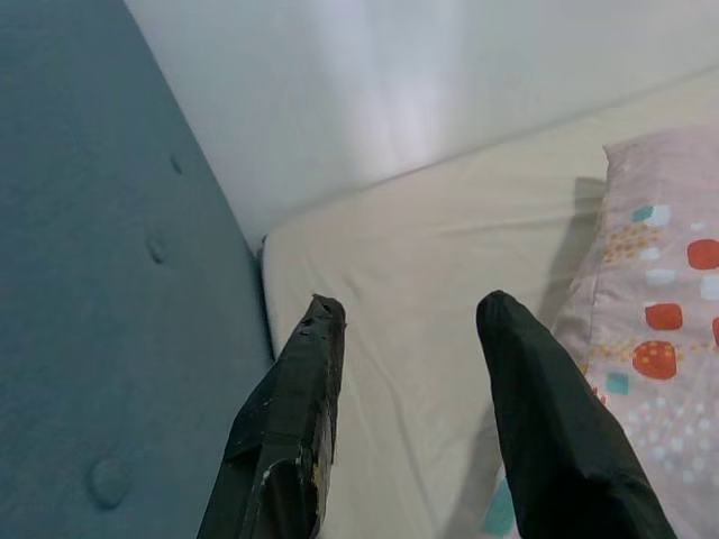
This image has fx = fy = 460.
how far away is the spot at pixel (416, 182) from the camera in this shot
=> The camera sees the spot at pixel (416, 182) at a depth of 0.888 meters.
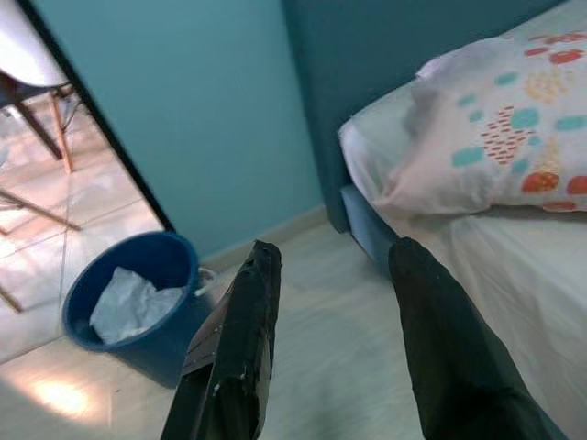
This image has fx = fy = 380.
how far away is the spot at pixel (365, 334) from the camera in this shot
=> The camera sees the spot at pixel (365, 334) at a depth of 0.929 meters.
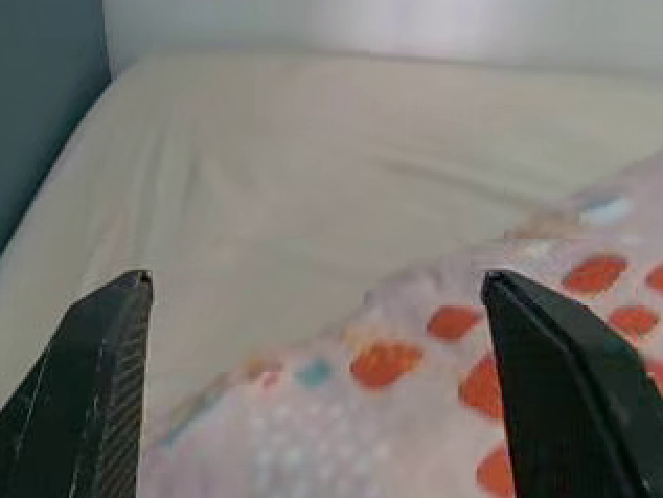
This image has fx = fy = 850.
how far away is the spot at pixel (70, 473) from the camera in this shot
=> The camera sees the spot at pixel (70, 473) at a depth of 0.074 meters.
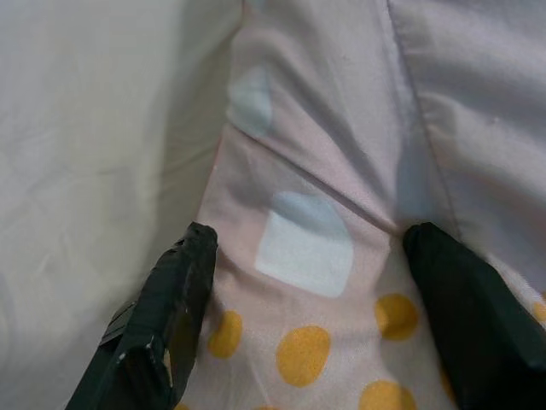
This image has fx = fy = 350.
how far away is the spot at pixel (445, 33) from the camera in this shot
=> The camera sees the spot at pixel (445, 33) at a depth of 0.086 meters.
